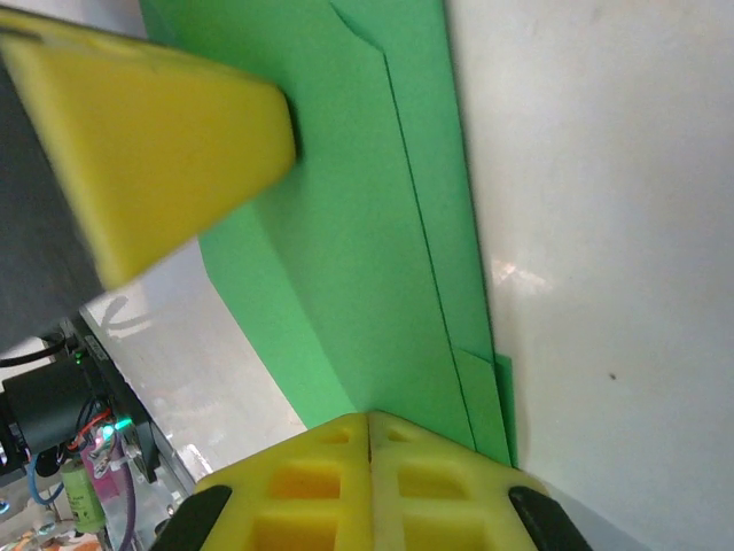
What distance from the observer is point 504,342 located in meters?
0.064

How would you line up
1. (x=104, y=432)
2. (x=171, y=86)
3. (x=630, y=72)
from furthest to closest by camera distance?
(x=104, y=432), (x=171, y=86), (x=630, y=72)

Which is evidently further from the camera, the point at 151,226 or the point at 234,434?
the point at 234,434

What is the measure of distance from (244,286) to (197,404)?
10.3cm

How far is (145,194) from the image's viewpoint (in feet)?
0.208

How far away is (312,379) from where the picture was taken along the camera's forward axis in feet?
0.358

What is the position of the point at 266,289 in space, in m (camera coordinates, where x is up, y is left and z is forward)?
(-0.004, 0.024, 0.111)

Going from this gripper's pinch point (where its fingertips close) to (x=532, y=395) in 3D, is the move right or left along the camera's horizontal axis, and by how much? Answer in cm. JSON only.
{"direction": "right", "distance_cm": 2.2}

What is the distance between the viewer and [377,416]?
0.088 m

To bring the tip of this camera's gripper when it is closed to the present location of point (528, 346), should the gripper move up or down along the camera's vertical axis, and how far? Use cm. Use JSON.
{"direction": "up", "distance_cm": 2.4}

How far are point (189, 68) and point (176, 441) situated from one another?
0.244 metres

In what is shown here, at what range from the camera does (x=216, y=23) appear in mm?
89

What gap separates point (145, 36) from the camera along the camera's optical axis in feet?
0.390

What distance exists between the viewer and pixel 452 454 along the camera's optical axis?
2.87 inches

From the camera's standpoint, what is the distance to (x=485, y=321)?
64mm

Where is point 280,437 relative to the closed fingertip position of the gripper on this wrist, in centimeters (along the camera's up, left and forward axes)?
(-1.6, 2.7, 4.4)

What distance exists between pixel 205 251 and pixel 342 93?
81 millimetres

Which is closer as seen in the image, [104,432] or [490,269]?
[490,269]

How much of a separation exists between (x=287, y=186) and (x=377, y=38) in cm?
3.6

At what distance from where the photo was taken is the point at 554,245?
0.176 feet

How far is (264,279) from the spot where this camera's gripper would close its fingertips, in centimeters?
4.5

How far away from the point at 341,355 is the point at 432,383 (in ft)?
0.083

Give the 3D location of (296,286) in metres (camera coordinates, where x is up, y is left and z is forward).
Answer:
(-0.002, 0.015, 0.100)

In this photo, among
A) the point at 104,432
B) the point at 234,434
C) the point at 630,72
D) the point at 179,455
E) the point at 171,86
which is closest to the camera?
the point at 630,72

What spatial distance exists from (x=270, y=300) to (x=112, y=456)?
1.161ft

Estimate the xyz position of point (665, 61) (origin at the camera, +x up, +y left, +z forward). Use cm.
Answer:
(1.9, -2.7, 4.0)

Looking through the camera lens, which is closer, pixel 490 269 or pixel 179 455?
pixel 490 269
